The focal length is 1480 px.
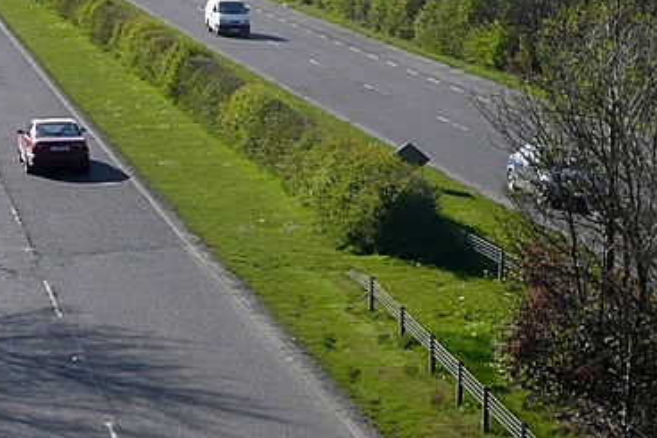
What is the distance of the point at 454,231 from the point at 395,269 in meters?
1.74

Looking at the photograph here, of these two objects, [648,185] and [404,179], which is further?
[404,179]

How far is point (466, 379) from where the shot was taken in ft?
61.7

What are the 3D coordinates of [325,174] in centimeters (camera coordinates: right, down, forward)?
(-5, -84, 2771)

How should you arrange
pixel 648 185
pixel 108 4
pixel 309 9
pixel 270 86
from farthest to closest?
pixel 309 9
pixel 108 4
pixel 270 86
pixel 648 185

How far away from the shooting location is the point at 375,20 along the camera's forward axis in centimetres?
6250

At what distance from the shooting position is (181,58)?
42550 millimetres

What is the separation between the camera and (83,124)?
1576 inches

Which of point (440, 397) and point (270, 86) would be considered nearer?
point (440, 397)

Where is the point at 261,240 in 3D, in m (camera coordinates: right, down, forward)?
(-1.23, 0.39, 27.38)

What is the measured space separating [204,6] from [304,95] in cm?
2736

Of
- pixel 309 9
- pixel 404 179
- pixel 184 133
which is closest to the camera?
pixel 404 179

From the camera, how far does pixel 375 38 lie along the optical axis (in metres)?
60.1

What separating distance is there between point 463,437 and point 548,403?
1357 mm

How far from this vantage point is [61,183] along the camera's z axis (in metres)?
32.7

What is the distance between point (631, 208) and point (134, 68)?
33.6 m

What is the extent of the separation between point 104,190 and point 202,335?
35.4 feet

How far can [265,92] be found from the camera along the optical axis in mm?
35542

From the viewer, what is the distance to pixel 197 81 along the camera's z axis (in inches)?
1583

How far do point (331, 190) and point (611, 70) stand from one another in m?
11.5

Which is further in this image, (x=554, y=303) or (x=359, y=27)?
(x=359, y=27)

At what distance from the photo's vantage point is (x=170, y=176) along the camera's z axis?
1310 inches

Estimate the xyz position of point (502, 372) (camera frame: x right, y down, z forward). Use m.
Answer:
(2.25, 1.98, 19.11)
